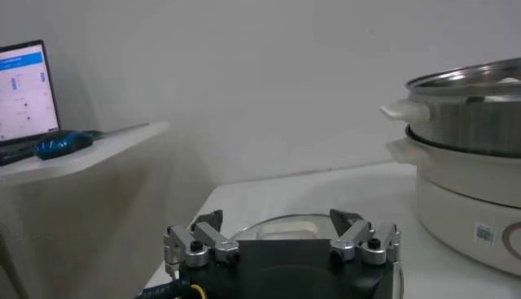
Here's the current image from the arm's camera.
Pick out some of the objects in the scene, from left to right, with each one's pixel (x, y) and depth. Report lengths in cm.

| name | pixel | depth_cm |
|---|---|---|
| black laptop | [28, 110] | 67.4 |
| blue computer mouse | [63, 142] | 42.1 |
| glass lid | [311, 226] | 35.8 |
| white electric steamer pot | [463, 139] | 29.5 |
| glass lid | [504, 76] | 43.6 |

